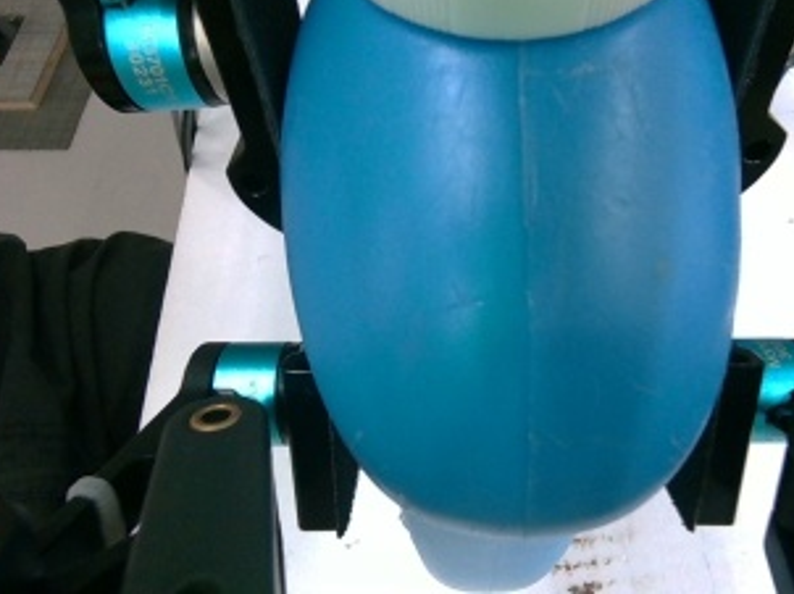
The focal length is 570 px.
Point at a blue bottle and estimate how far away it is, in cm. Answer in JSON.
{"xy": [511, 169], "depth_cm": 4.8}
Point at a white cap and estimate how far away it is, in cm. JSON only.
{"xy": [495, 1], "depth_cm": 4.4}
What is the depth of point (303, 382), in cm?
7.6
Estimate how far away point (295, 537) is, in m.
0.295
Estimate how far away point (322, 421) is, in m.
0.078
